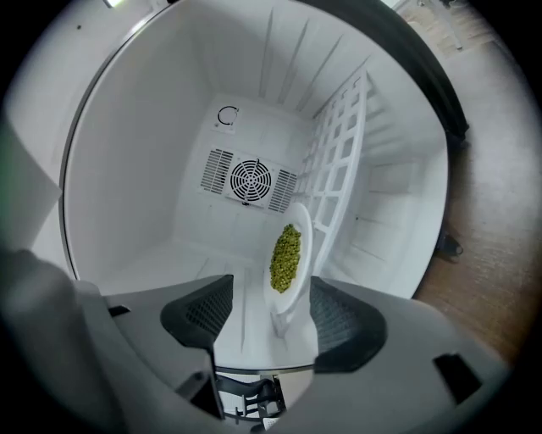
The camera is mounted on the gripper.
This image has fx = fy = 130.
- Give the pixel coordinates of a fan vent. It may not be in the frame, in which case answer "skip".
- <248, 180>
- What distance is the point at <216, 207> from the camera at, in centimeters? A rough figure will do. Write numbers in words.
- Twenty-five centimetres.
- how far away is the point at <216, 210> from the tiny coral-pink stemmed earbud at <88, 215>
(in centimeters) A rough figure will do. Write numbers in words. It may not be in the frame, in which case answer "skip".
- skip
